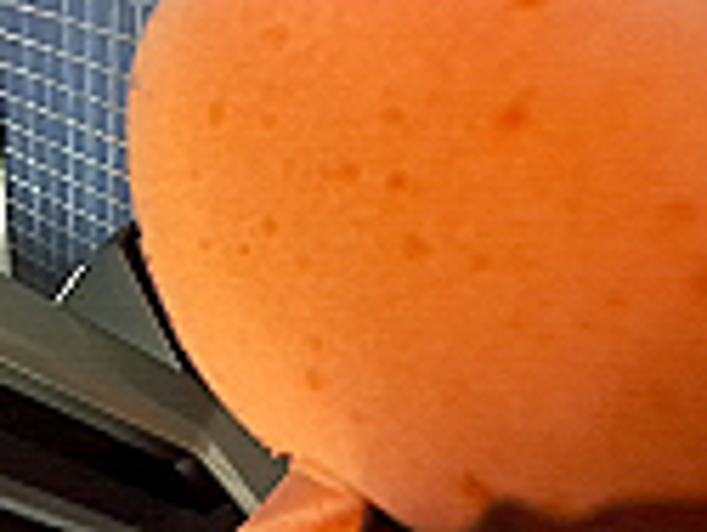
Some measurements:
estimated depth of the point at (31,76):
0.81 m
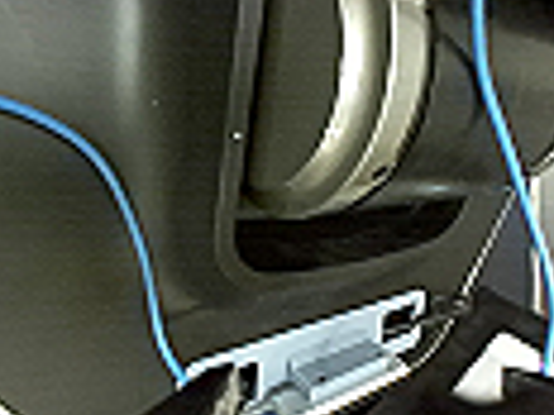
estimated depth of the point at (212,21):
0.17 m
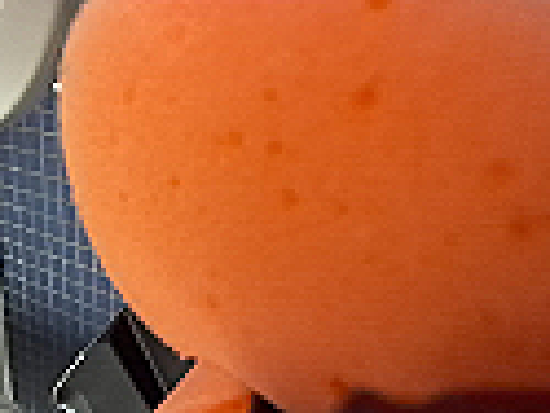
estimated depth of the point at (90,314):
0.91 m
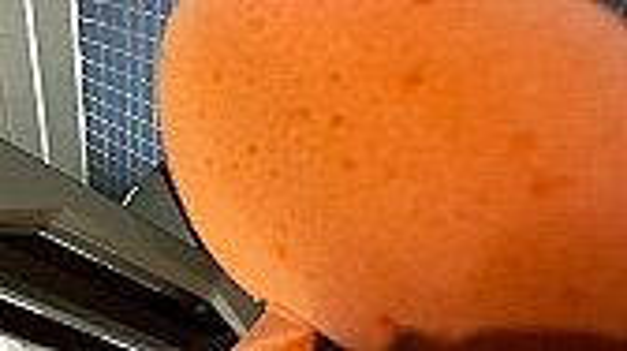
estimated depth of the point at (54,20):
0.82 m
